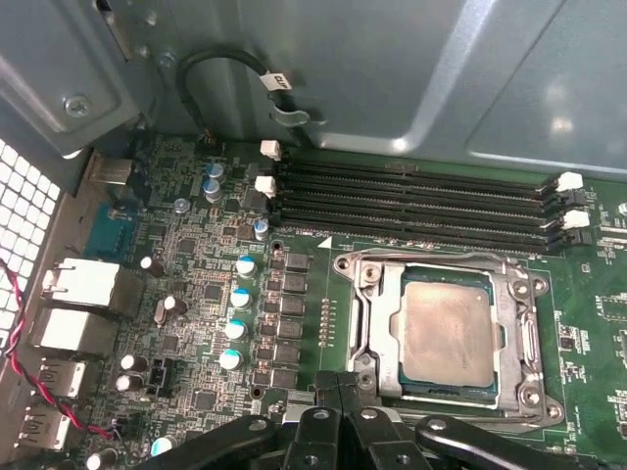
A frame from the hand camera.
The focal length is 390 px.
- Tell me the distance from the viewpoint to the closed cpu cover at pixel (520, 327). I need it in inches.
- 6.8 inches
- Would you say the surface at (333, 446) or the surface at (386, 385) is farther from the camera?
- the surface at (386, 385)
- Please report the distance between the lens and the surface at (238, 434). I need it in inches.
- 3.9 inches
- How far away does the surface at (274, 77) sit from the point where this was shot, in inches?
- 6.5 inches
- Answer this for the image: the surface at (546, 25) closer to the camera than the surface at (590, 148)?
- yes
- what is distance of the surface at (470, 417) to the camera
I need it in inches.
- 6.2 inches
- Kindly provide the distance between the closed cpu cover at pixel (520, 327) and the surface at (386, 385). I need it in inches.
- 2.6 inches
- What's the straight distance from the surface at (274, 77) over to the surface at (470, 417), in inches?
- 6.4 inches
